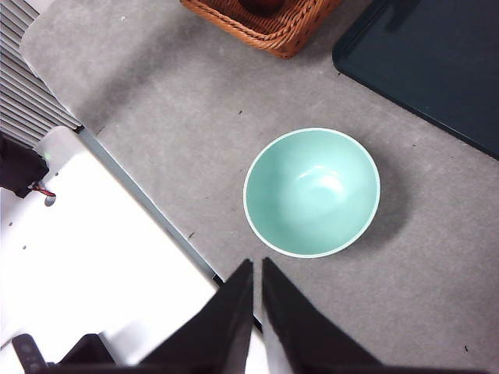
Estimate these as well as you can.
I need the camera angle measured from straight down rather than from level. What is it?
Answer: 28°.
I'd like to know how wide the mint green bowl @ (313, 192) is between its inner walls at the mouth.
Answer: 0.117 metres.
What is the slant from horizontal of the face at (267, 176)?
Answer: 59°.
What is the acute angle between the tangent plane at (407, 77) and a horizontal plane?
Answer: 1°.
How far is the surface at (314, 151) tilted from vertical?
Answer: 25°.
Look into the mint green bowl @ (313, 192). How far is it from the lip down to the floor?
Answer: 0.045 metres.
